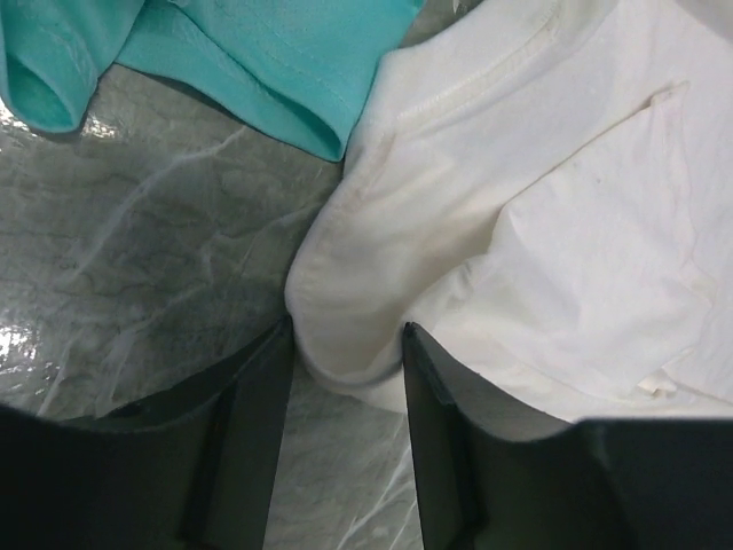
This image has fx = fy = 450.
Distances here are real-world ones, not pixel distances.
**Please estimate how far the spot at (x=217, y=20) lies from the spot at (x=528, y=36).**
12.1 cm

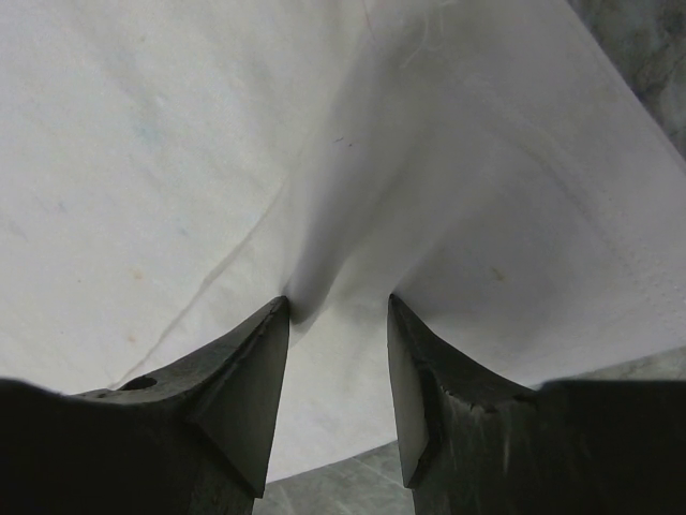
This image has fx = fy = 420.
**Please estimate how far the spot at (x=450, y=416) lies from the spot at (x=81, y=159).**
15.0 cm

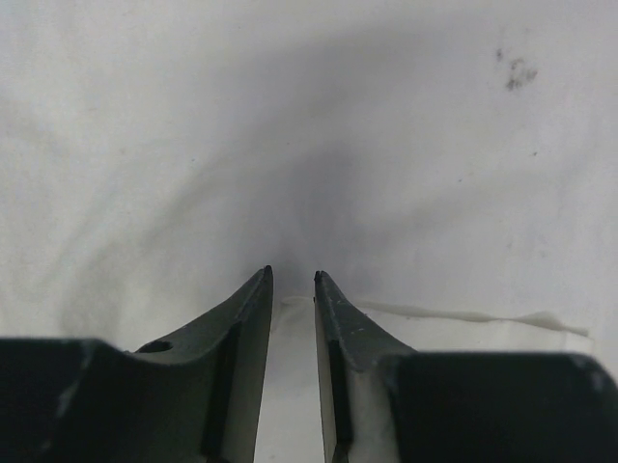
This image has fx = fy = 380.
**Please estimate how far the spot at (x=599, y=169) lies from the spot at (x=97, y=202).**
22.3 cm

